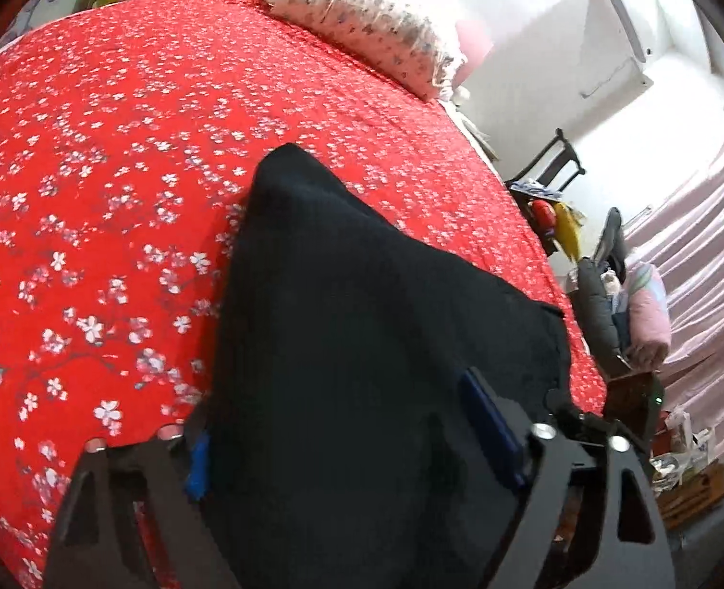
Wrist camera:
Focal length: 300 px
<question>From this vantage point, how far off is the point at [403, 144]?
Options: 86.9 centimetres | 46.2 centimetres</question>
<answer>46.2 centimetres</answer>
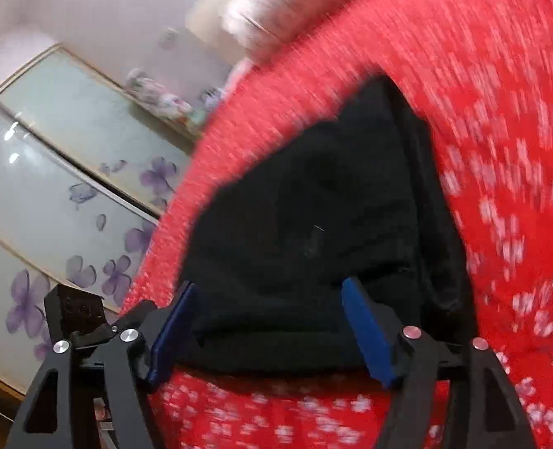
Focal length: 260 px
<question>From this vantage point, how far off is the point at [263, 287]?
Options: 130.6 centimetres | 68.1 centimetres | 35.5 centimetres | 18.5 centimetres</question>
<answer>18.5 centimetres</answer>
